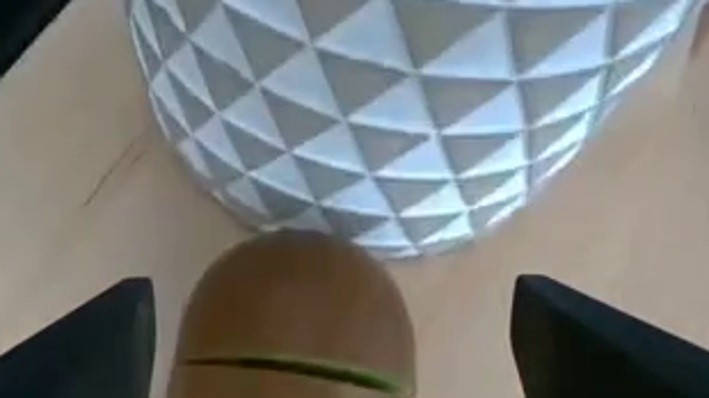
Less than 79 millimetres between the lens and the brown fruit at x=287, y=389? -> no
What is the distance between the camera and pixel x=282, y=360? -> Somewhere near 14.1 centimetres.
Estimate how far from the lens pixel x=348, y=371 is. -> It's about 14.4 centimetres away.
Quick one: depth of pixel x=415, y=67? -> It's roughly 12.5 centimetres from the lens.
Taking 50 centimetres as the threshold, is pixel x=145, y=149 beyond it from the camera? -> no
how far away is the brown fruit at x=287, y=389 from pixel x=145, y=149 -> 9.9 centimetres
